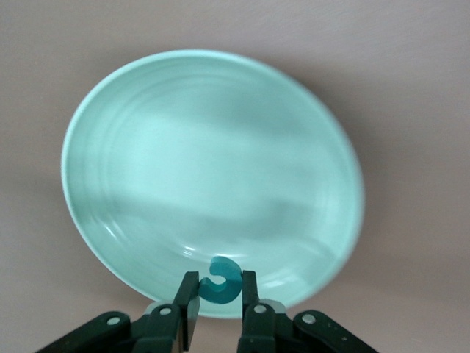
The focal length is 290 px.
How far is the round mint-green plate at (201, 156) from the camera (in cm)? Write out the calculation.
Physical size ≈ 19.1 cm
Edge pixels: (62, 170), (361, 183)
Apparent size = √((361 − 62)² + (183 − 170)²) = 299 px
Depth = focal length × physical size ÷ apparent size = 290 × 19.1 ÷ 299 = 18.5 cm
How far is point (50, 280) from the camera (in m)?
0.277
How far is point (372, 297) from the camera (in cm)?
23.3
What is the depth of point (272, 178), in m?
0.196
